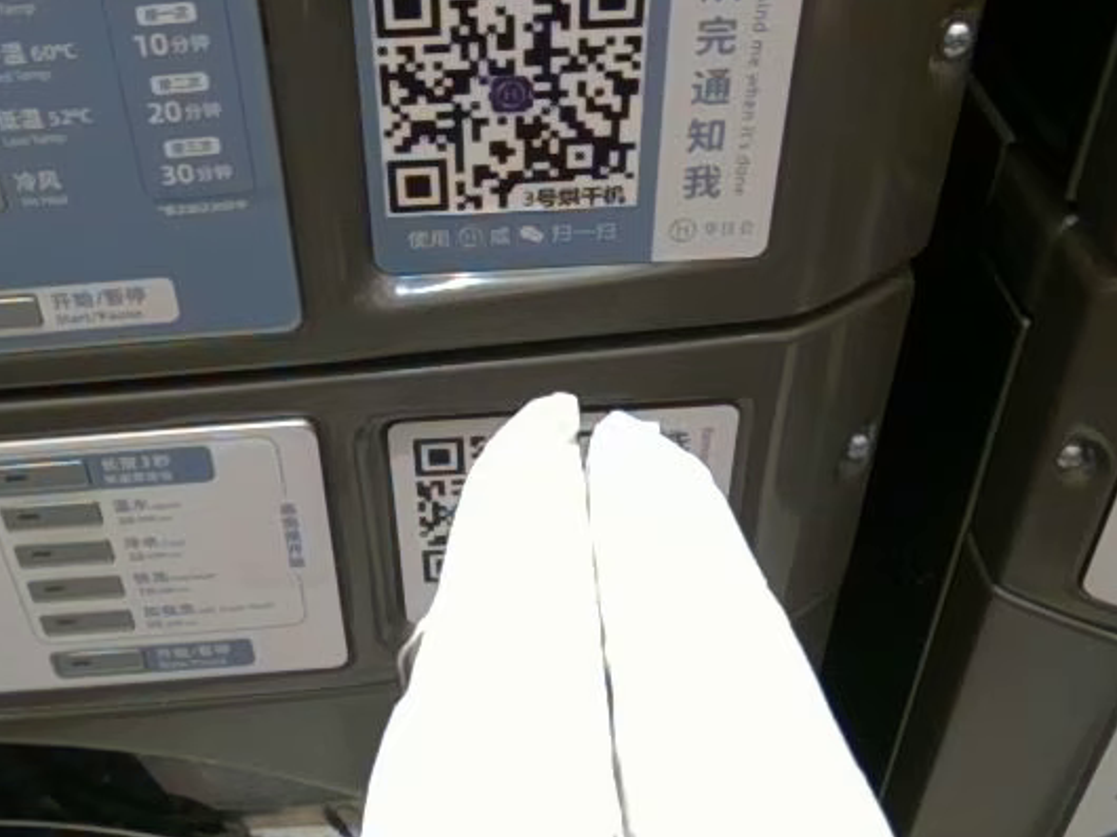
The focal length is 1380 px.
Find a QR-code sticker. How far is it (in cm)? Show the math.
Position in the image: (506, 41)
Endpoints: (376, 93), (643, 82)
Apparent size = sqrt((643 - 376)^2 + (93 - 82)^2) = 267 px
Physical size ≈ 6.1 cm
Distance = focal length * physical size / apparent size = 1380 * 6.1 / 267 = 31.5 cm
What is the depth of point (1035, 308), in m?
0.42
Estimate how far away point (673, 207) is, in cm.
33.9
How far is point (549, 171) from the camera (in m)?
0.33
